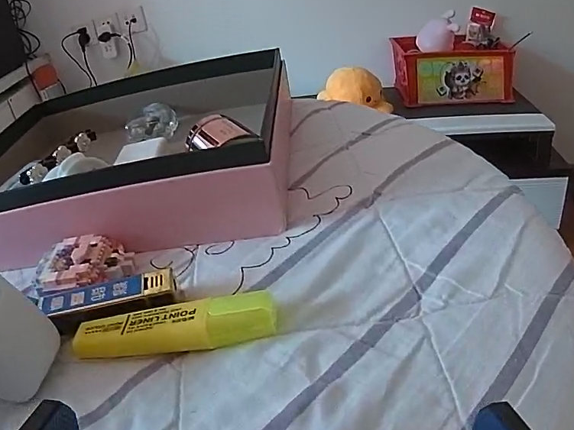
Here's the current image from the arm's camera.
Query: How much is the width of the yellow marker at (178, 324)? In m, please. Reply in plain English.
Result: To grasp the yellow marker at (178, 324), the gripper must open about 0.024 metres.
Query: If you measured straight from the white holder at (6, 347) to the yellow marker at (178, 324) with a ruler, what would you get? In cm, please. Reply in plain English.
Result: Straight-line distance, the white holder at (6, 347) to the yellow marker at (178, 324): 8.4 centimetres.
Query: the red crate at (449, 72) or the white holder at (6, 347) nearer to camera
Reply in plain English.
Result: Looking at the red crate at (449, 72) and the white holder at (6, 347), what sits nearer the lens is the white holder.
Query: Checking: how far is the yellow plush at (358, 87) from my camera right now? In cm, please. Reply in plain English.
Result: The depth of the yellow plush at (358, 87) is 111.4 centimetres.
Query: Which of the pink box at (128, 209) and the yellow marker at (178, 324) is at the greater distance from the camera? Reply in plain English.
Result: Measured from the camera, the farther of the pink box at (128, 209) and the yellow marker at (178, 324) is the pink box.
